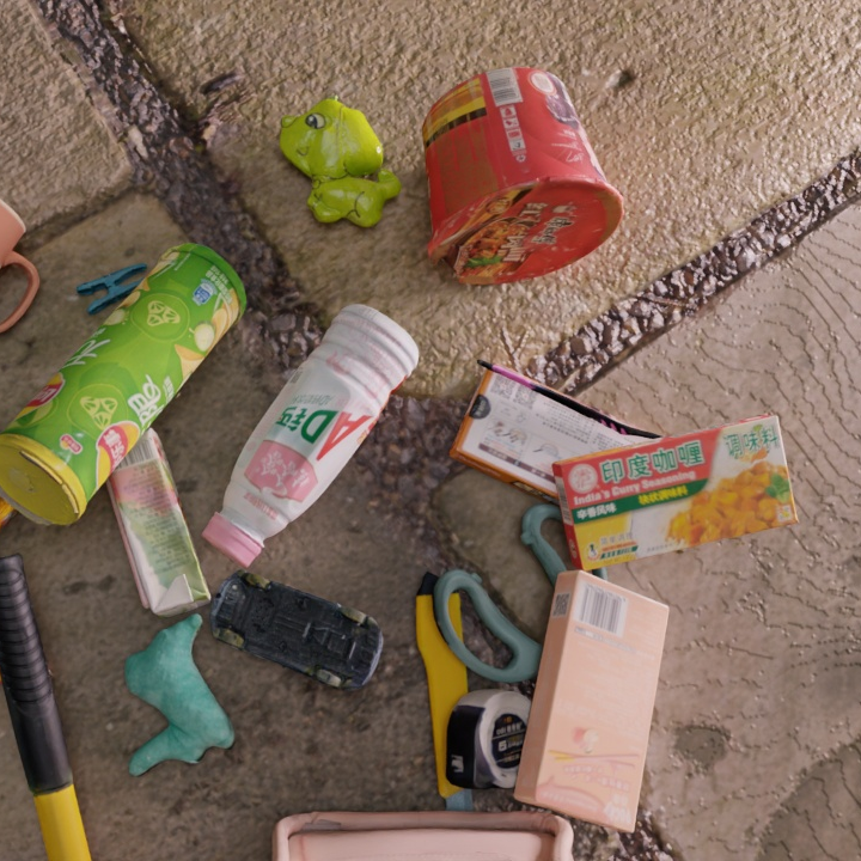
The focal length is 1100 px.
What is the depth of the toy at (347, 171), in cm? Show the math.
Endpoints: (312, 107), (371, 227)
Actual size ≈ 10.2 cm
Size in the image = √((371 - 312)² + (227 - 107)²) = 134 px
Distance from the camera = focal length · actual size / size in the image = 1100 · 10.2 / 134 = 83.7 cm
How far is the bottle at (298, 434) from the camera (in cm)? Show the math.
Endpoints: (392, 320), (222, 553)
Actual size ≈ 20.2 cm
Size in the image = √((392 - 222)² + (553 - 320)²) = 288 px
Distance from the camera = focal length · actual size / size in the image = 1100 · 20.2 / 288 = 77.2 cm
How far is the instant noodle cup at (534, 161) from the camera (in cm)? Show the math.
Endpoints: (518, 66), (518, 281)
Actual size ≈ 15.5 cm
Size in the image = 281 - 66 = 215 px
Distance from the camera = focal length · actual size / size in the image = 1100 · 15.5 / 215 = 79.3 cm
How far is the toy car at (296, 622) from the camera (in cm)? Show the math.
Endpoints: (214, 597), (379, 662)
Actual size ≈ 12.1 cm
Size in the image = √((379 - 214)² + (662 - 597)²) = 177 px
Distance from the camera = focal length · actual size / size in the image = 1100 · 12.1 / 177 = 75.2 cm
